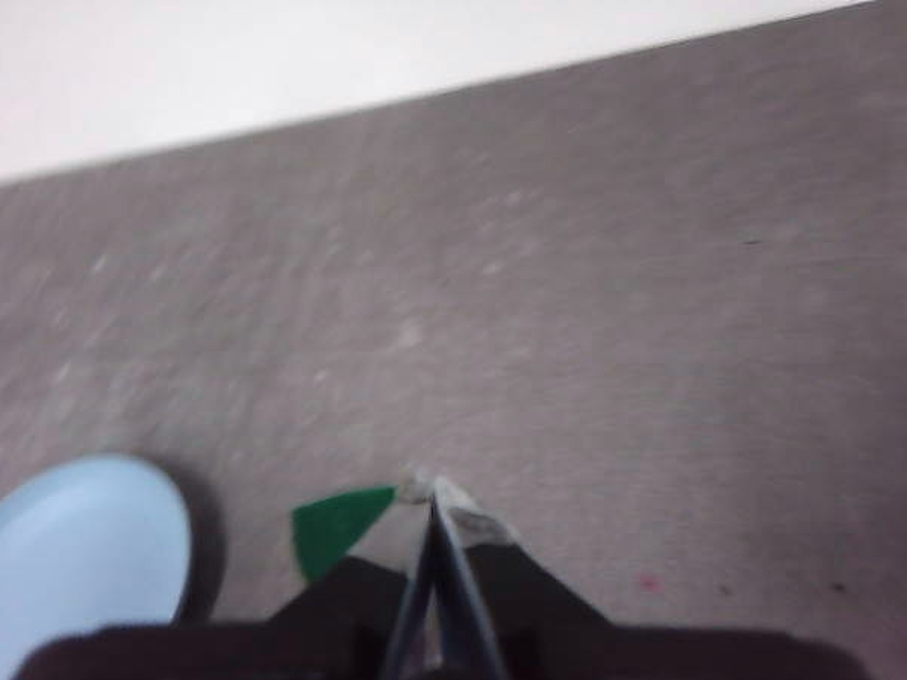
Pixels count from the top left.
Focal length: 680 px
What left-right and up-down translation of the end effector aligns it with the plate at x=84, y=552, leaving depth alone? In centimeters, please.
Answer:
23.5 centimetres to the left and 21.4 centimetres down
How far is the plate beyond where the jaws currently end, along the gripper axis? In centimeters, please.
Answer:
26.9 centimetres
